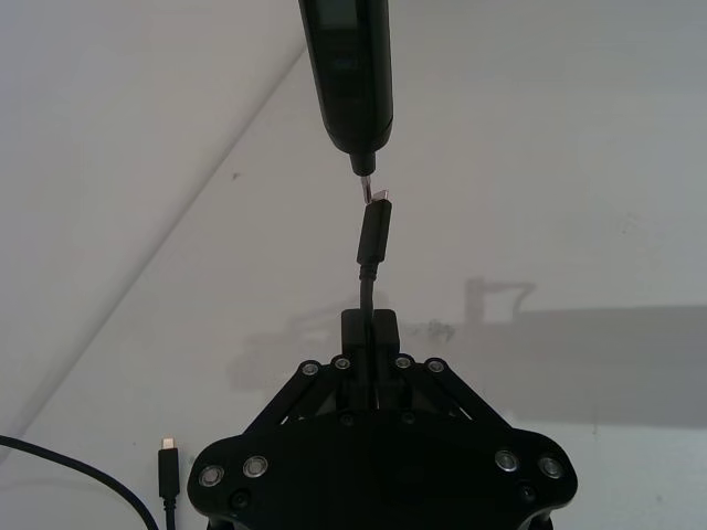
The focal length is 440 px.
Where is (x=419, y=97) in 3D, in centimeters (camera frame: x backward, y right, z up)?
(-41.0, 6.1, 16.3)

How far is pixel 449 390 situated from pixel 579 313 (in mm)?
156

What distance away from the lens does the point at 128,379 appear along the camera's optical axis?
1.151ft

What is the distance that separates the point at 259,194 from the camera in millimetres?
419

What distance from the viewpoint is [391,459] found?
9.8 cm

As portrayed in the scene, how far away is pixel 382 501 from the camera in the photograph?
90 millimetres

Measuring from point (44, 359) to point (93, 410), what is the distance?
0.245 feet

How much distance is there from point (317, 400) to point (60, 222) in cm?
33.8

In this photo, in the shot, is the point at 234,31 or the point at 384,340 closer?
the point at 384,340

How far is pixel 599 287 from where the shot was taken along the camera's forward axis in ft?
0.83

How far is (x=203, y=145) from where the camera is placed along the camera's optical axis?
0.46m

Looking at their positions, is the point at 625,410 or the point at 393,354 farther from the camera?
the point at 625,410

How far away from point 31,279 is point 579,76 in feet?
1.56

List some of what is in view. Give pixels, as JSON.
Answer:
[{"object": "data cable", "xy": [373, 237]}]

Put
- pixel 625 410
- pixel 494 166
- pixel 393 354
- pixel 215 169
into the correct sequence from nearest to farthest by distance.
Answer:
1. pixel 393 354
2. pixel 625 410
3. pixel 494 166
4. pixel 215 169

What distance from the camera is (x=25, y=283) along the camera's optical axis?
0.35m

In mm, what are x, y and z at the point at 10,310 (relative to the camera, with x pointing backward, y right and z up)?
(-344, -274, -33)

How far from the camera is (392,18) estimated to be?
51.1 cm
